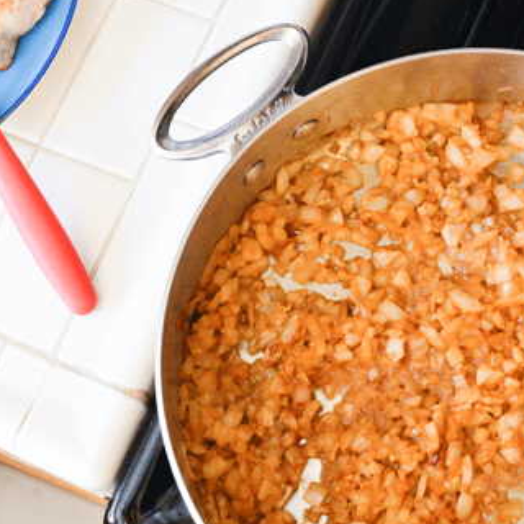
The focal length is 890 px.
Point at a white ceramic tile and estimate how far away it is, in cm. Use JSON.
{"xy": [140, 274], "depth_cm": 49.9}
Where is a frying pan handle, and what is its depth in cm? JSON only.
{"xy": [246, 117], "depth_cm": 46.6}
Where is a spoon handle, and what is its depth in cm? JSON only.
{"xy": [13, 185], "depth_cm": 46.5}
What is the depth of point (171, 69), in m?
0.523
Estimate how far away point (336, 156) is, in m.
0.557
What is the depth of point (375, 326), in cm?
51.9
